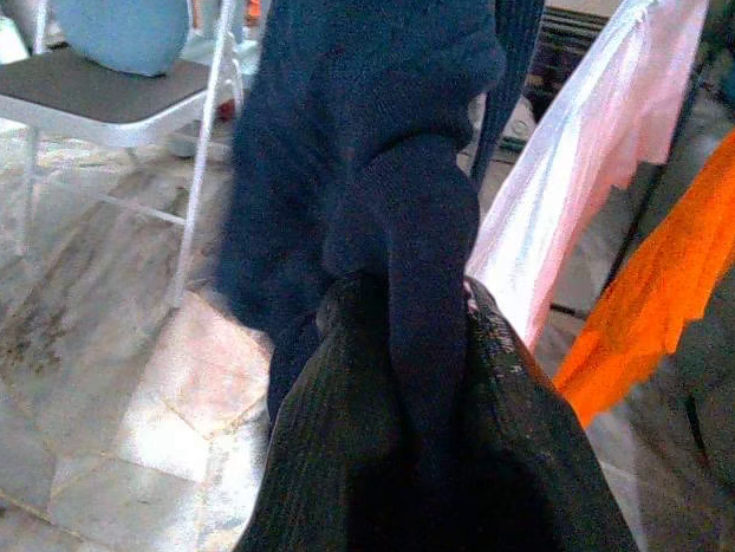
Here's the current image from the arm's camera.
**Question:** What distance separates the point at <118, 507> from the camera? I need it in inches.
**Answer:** The depth is 29.4 in.

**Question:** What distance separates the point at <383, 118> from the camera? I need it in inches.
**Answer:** The depth is 3.2 in.

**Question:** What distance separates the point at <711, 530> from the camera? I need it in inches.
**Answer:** The depth is 33.4 in.

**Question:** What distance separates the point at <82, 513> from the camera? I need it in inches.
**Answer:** The depth is 29.0 in.

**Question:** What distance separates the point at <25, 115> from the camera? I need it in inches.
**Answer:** The depth is 32.1 in.

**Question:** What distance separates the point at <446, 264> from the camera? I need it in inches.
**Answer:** The depth is 2.6 in.

